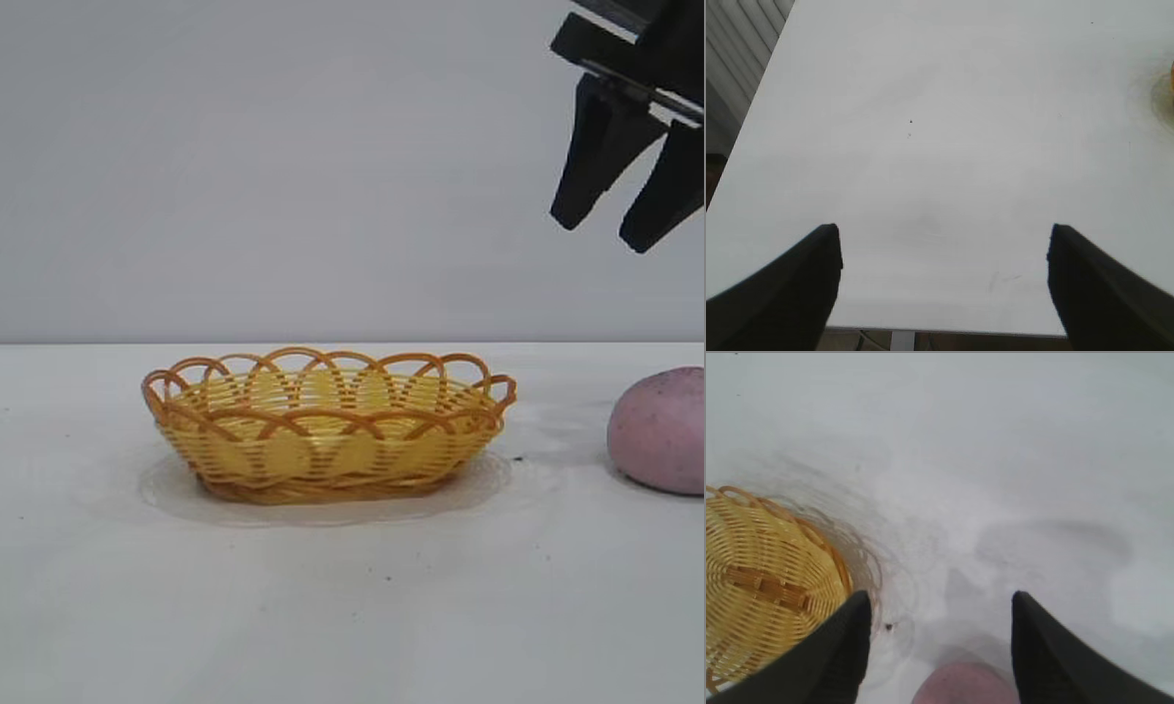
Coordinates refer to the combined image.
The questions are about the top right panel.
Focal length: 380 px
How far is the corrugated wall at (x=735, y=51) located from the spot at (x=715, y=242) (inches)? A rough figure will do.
21 inches
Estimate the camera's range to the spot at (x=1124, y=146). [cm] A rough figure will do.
41 centimeters
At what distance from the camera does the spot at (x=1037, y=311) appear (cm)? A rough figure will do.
33 centimeters
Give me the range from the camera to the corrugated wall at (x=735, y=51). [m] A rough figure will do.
0.76 meters
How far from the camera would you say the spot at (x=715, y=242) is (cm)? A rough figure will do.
37 centimeters
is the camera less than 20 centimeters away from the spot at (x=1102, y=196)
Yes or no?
no
